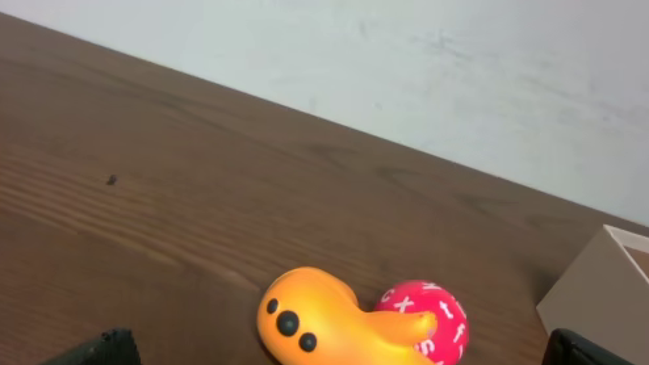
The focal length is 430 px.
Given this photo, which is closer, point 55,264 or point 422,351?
point 422,351

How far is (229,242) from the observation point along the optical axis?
347mm

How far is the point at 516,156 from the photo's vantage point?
1.979 ft

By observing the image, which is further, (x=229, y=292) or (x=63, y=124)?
(x=63, y=124)

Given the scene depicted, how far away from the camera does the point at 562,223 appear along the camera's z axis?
0.555m

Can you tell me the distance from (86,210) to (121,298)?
3.70 inches

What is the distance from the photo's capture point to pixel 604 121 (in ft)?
1.842

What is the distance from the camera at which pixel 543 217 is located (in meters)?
0.553

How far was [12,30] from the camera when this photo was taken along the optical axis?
1.822 feet

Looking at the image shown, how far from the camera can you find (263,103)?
59.7cm

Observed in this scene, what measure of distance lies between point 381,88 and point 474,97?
0.408 ft

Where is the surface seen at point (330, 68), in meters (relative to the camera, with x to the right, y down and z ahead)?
(0.008, -0.150, 0.572)

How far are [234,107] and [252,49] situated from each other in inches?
3.25

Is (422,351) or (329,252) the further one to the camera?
(329,252)

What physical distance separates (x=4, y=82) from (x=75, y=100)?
0.228 ft

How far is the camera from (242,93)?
0.602 m

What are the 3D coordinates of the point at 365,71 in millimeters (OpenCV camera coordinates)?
(55, -146, 568)

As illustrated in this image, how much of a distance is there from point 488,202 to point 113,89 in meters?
0.476

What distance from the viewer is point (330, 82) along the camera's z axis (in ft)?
1.907

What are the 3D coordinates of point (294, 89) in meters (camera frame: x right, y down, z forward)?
(-0.040, -0.127, 0.593)

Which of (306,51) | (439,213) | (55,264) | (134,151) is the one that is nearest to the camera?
(55,264)

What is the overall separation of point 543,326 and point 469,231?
128 millimetres

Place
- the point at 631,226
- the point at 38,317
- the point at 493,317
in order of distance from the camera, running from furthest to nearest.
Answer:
the point at 631,226, the point at 493,317, the point at 38,317
